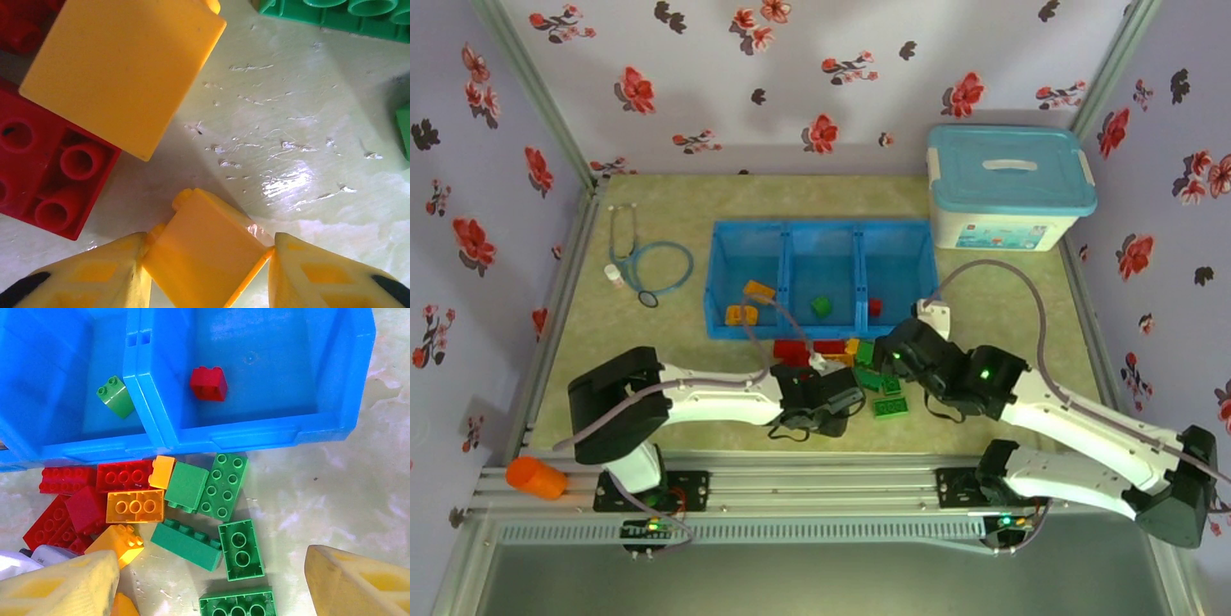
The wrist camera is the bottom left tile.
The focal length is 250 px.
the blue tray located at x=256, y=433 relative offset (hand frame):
4 cm right, 1 cm up and 13 cm forward
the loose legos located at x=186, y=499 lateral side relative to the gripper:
left
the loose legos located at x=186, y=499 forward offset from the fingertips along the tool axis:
13 cm
